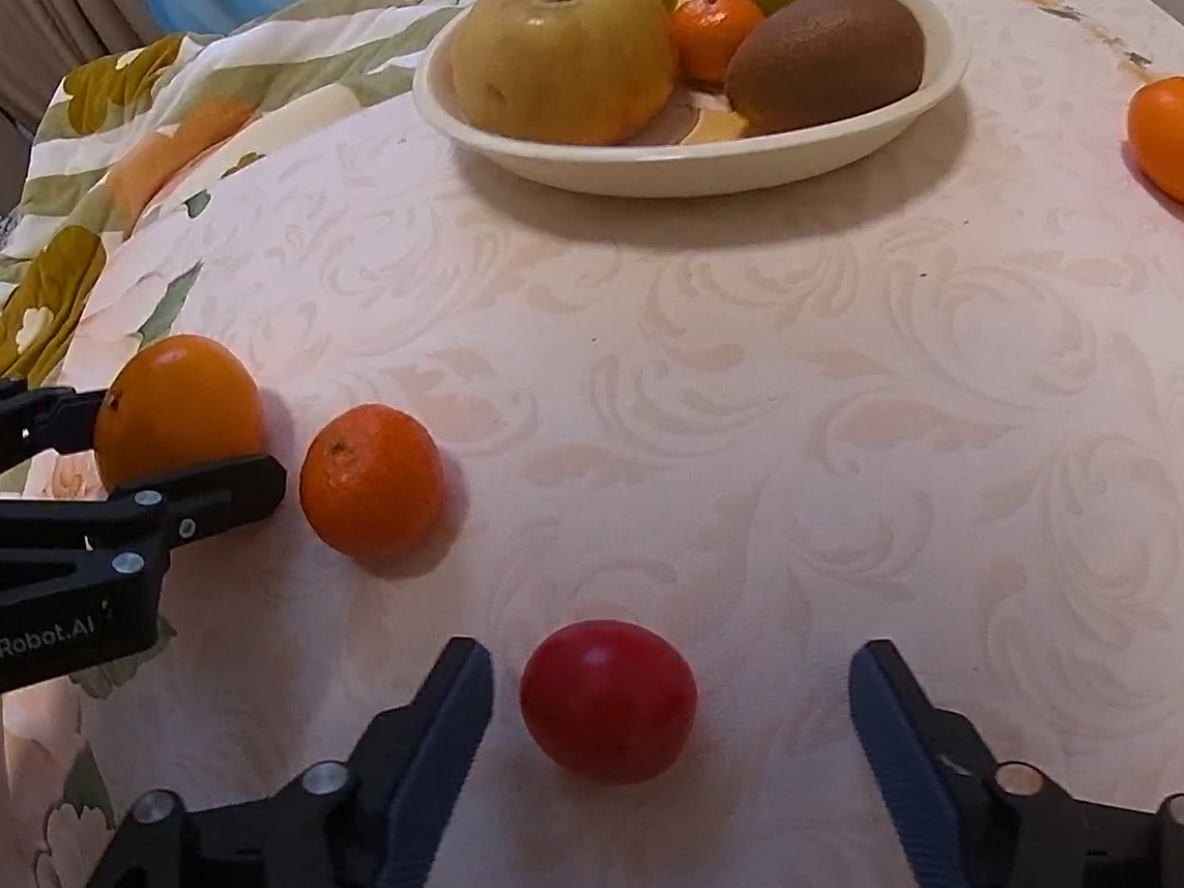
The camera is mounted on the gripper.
[request] Work out whether the red fruit at x=605, y=690 or the brown kiwi is the more distant one.
[reply] the brown kiwi
[request] How wide should I open the fingers to get around the red fruit at x=605, y=690? Use mm.
[reply] 32 millimeters
